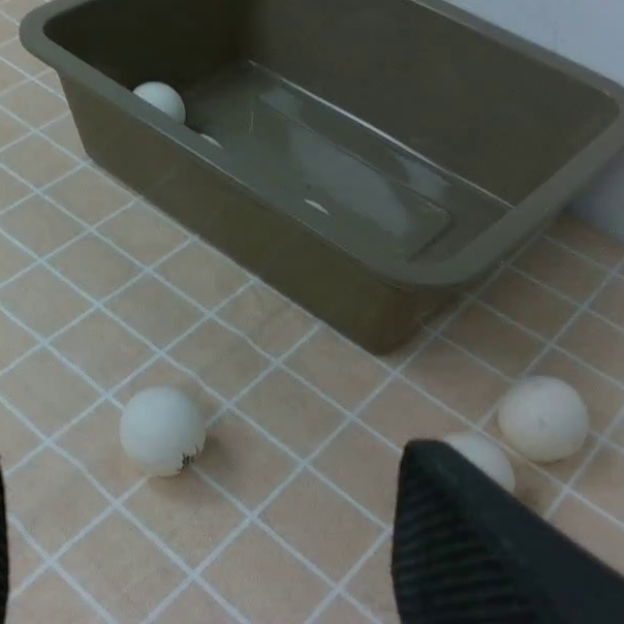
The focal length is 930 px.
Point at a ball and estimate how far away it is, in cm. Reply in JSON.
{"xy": [541, 408], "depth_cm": 43.2}
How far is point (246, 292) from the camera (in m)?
0.53
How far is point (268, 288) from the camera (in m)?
0.53
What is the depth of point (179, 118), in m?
0.60
